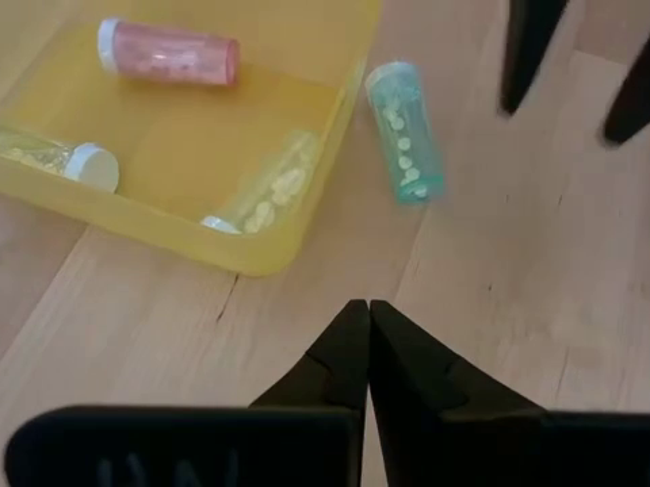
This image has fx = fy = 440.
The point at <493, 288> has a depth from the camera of 7.7 inches.
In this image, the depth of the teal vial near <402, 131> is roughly 8.4 inches.
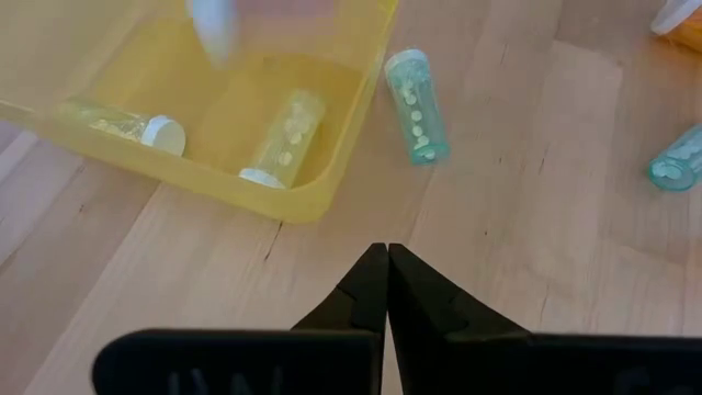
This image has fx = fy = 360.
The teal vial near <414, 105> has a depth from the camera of 8.4 inches.
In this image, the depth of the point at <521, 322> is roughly 7.1 inches.
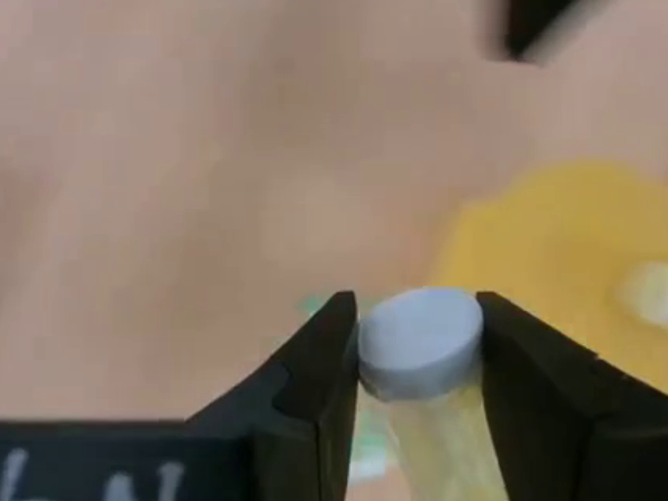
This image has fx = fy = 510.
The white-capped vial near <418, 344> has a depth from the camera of 3.6 inches.
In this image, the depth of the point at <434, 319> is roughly 3.8 inches.
